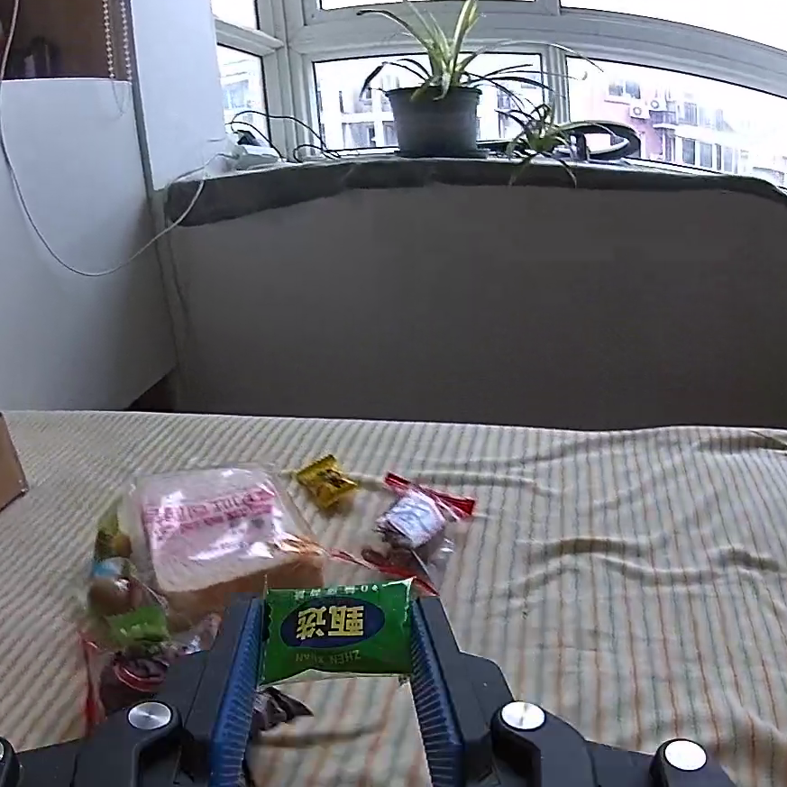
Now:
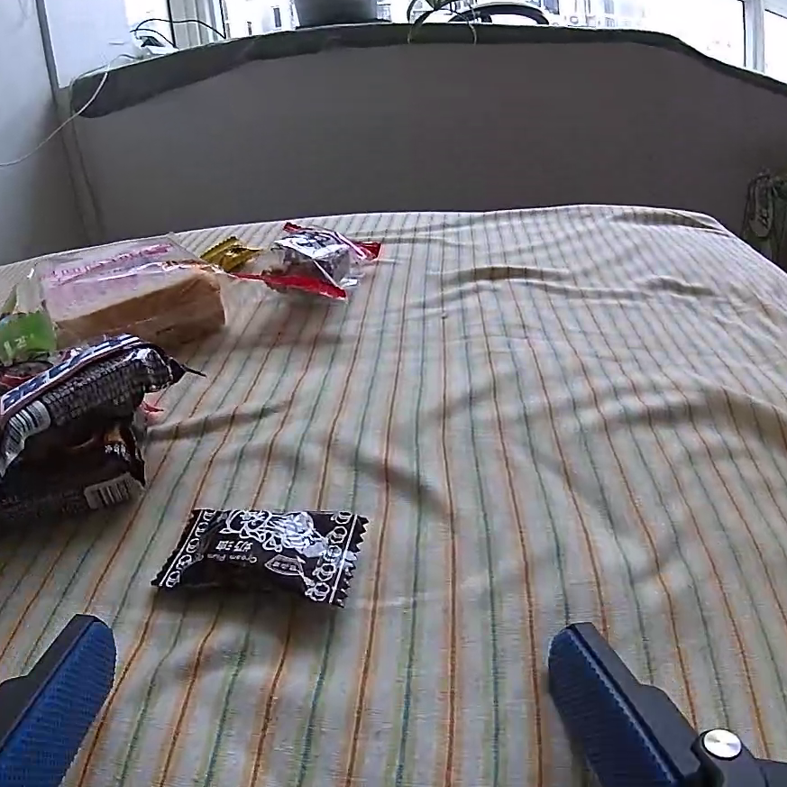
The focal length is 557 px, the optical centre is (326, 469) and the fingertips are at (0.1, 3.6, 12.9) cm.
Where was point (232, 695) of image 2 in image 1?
out of view
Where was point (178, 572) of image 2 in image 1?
out of view
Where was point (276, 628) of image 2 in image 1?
out of view
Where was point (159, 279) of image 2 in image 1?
[264, 561]
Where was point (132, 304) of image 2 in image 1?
[238, 582]
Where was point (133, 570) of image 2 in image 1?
out of view
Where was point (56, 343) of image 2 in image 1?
[168, 625]
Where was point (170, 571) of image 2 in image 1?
out of view
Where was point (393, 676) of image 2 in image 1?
out of view
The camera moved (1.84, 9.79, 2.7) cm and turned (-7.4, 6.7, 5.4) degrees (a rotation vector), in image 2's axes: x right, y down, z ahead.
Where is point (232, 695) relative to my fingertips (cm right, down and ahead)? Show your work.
Same point in image 1: out of view, so can't triangulate
Depth by eye ≈ 11.3 cm
Right of the camera ≈ -2.1 cm
Down from the camera ≈ 4.9 cm
Offset = (right, down, depth) - fingertips = (-2.1, 4.9, 11.3) - (0.1, 3.6, 12.9) = (-2.2, 1.3, -1.6) cm
Between the fingers? maybe
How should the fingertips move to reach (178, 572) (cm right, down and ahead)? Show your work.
Same point in image 1: out of view, so can't triangulate
Depth by eye ≈ 13.8 cm
Right of the camera ≈ -3.8 cm
Down from the camera ≈ 2.7 cm
Offset = (right, down, depth) - fingertips = (-3.8, 2.7, 13.8) - (0.1, 3.6, 12.9) = (-3.9, -0.9, 0.9) cm
Between the fingers? maybe
